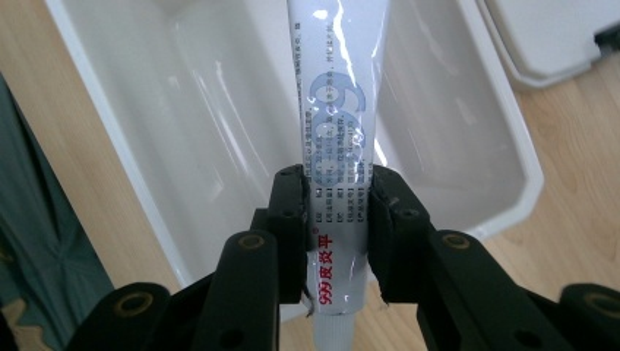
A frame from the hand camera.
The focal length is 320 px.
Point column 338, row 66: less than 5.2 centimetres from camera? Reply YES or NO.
NO
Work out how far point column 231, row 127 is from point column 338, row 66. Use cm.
About 20.8 centimetres
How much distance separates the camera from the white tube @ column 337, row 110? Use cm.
About 8.5 centimetres
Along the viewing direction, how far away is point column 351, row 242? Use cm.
About 9.5 centimetres
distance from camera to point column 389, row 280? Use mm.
About 80 millimetres
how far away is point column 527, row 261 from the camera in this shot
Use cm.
About 27.1 centimetres
